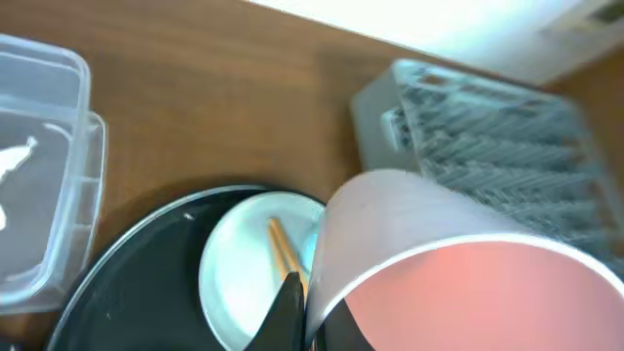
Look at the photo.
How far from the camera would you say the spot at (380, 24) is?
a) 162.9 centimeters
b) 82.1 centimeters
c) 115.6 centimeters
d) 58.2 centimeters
d
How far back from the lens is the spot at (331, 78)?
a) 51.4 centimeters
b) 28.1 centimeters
a
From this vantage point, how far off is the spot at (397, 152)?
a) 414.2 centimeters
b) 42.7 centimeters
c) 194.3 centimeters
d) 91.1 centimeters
b
